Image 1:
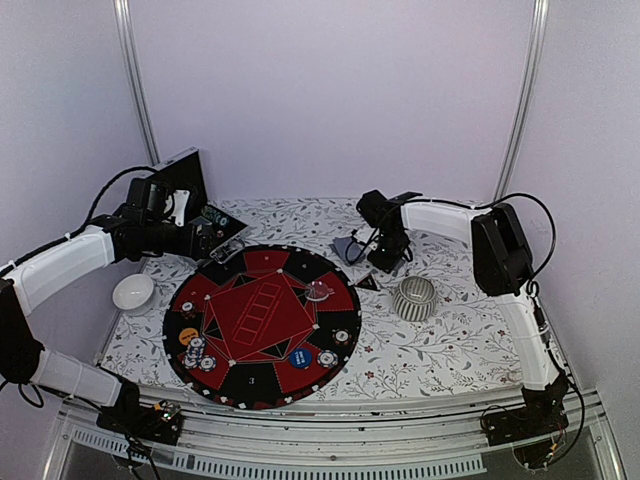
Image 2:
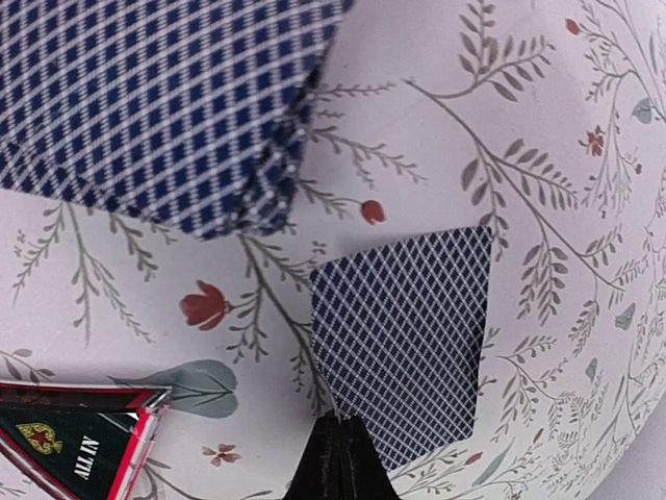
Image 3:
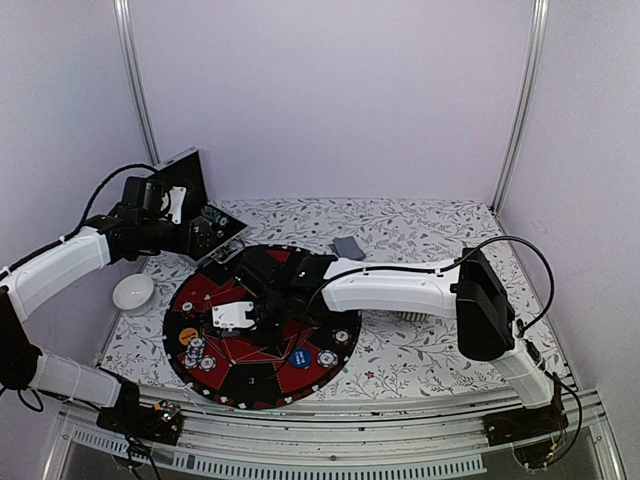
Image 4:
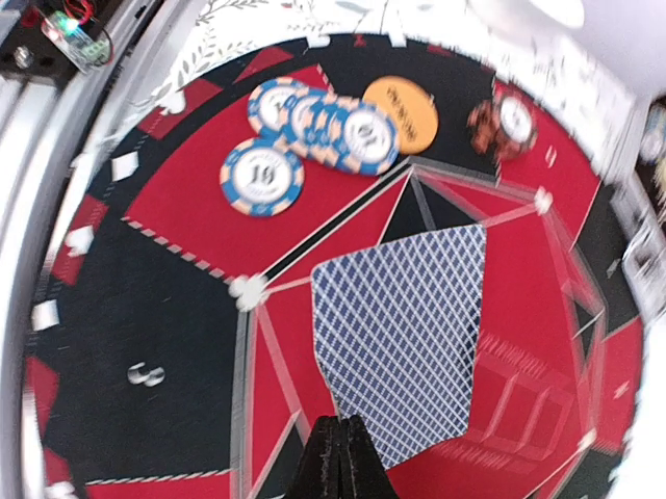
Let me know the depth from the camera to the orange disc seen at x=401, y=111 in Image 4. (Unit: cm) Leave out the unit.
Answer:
19.4
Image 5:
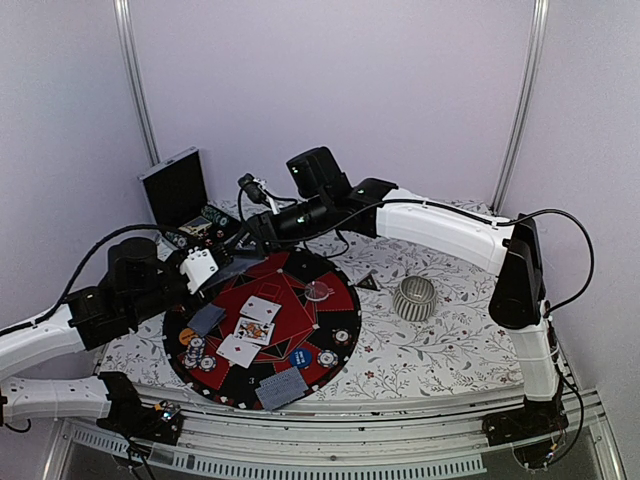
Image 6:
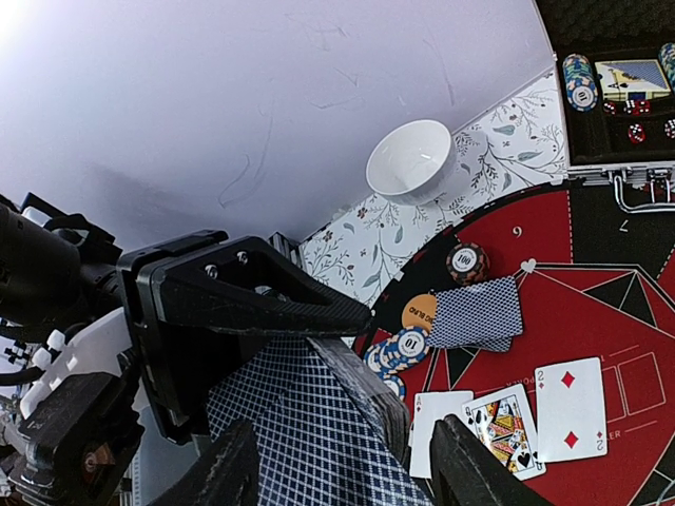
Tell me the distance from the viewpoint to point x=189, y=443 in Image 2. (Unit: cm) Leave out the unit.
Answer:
8.6
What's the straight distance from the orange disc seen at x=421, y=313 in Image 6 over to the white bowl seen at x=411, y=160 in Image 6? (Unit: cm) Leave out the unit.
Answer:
20.0
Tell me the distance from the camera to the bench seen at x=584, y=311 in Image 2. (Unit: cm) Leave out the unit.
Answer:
13.6
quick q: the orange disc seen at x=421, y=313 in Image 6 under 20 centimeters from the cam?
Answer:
no
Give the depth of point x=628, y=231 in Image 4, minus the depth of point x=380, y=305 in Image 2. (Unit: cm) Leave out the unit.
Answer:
16.2
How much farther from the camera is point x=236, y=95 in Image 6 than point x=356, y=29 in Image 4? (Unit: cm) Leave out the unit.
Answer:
23.7
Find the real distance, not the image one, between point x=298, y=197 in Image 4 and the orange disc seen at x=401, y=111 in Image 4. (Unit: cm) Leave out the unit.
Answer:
8.2
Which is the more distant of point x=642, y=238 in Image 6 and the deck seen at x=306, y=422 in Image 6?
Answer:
point x=642, y=238 in Image 6
